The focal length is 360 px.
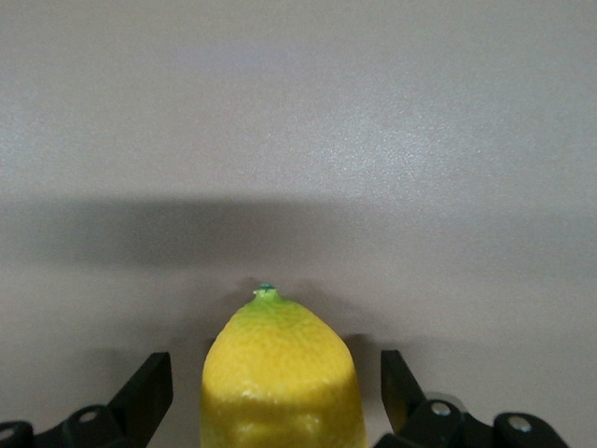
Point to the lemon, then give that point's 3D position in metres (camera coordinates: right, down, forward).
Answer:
(281,373), at (-0.006, 0.049, 0.119)

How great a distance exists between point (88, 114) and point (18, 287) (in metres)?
0.084

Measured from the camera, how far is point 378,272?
162mm

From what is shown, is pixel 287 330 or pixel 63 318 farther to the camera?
pixel 63 318

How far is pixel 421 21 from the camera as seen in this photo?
0.152 meters

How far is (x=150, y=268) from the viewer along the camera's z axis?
161mm

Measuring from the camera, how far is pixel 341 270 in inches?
6.36

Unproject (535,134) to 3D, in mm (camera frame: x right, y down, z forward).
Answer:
(103, -40, 156)

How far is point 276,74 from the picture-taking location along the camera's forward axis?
153 millimetres

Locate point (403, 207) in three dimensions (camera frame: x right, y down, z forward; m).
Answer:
(0.045, -0.008, 0.159)

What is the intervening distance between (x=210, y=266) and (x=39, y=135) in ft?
0.305

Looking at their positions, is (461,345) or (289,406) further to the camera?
(461,345)

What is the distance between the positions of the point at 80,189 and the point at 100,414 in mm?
96

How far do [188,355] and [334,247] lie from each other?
83mm

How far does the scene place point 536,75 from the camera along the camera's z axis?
154mm

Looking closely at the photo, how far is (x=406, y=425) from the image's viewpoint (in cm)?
9.7

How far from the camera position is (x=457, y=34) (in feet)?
0.499
